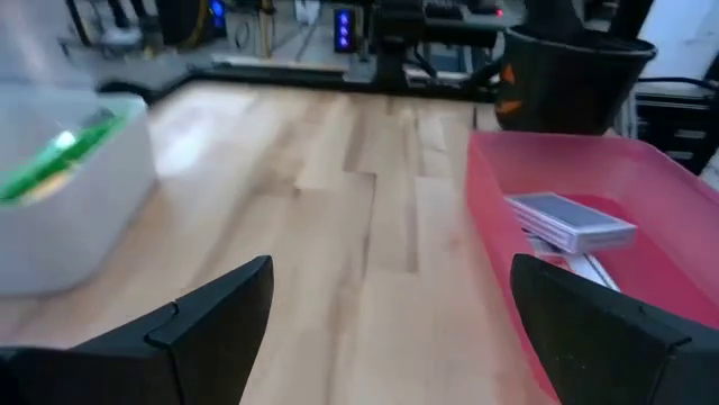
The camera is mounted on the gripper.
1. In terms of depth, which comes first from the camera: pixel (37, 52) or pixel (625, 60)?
pixel (625, 60)
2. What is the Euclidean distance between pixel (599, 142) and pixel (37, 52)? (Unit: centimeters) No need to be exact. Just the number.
475
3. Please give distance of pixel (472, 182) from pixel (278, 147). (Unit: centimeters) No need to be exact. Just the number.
25
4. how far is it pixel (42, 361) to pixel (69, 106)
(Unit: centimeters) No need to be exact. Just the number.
43
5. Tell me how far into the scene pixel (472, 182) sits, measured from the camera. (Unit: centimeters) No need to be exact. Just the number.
36
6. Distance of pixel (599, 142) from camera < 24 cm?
no
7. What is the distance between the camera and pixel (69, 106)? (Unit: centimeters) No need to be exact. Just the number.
36
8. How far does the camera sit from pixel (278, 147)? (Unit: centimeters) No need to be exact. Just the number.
47
